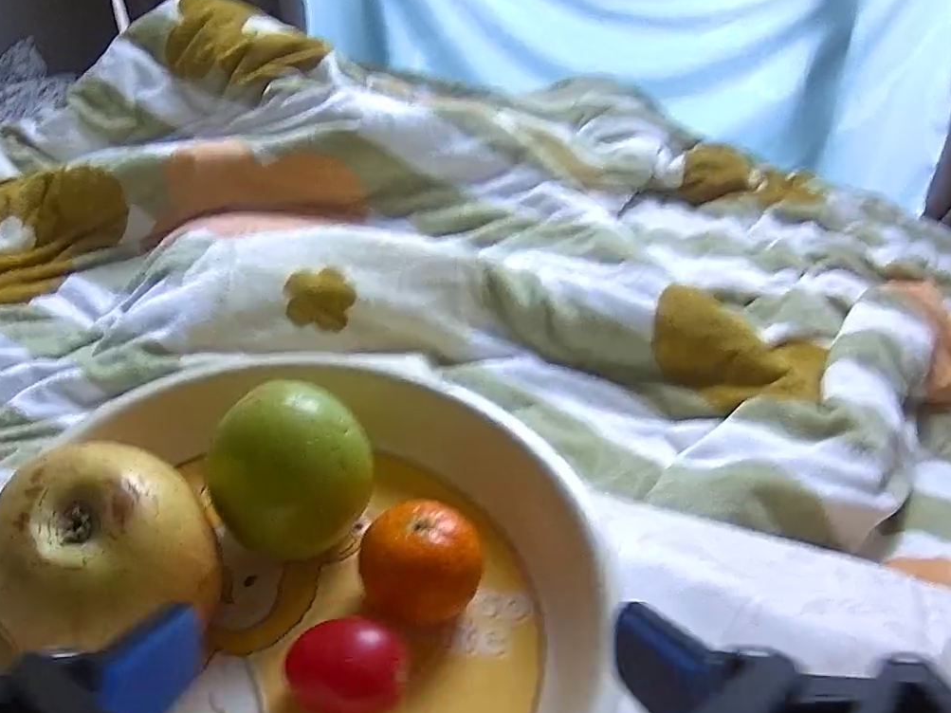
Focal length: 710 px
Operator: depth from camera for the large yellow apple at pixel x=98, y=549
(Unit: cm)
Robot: 16.2 cm
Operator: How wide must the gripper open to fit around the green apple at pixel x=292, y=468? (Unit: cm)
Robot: 5.0 cm
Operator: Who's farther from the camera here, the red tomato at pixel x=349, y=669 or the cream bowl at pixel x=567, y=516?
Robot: the cream bowl
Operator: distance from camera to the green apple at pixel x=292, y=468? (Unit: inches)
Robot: 7.8 in
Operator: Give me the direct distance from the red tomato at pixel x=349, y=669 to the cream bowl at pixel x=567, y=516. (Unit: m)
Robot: 0.079 m
